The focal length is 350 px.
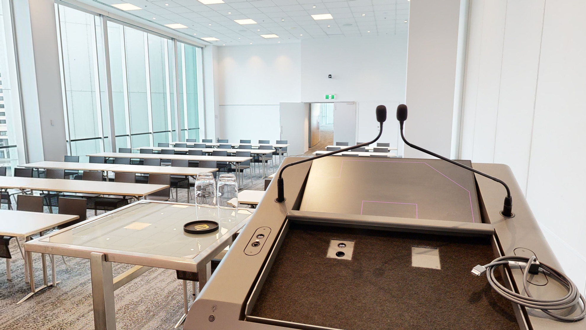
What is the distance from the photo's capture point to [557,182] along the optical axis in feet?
6.61

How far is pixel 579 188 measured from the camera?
176cm

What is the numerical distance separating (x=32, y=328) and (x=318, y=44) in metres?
11.6

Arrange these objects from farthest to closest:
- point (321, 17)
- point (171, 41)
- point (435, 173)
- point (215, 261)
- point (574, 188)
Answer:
point (171, 41) → point (321, 17) → point (215, 261) → point (574, 188) → point (435, 173)

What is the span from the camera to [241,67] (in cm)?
1371

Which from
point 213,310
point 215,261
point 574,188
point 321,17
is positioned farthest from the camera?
point 321,17

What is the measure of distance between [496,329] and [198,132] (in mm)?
13781

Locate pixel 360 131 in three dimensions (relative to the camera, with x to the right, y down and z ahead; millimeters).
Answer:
(2392, -1193, 12383)

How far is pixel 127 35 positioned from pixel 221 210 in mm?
9687

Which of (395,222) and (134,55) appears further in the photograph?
(134,55)

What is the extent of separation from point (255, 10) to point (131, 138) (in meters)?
5.04

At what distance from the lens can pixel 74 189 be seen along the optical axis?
4020 millimetres

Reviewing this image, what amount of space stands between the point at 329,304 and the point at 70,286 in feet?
10.9

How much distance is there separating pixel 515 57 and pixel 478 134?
5.08 feet

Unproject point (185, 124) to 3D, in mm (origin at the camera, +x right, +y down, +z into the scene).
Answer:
(-3990, -1487, 12930)

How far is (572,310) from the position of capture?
2.05 ft

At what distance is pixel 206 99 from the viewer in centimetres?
1366

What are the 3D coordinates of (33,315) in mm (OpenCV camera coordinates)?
(-2008, 1161, 2699)

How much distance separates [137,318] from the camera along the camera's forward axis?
263cm

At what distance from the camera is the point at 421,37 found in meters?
5.45

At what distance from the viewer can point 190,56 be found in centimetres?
1308

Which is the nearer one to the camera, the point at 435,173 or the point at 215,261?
the point at 435,173

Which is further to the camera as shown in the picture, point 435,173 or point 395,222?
point 435,173
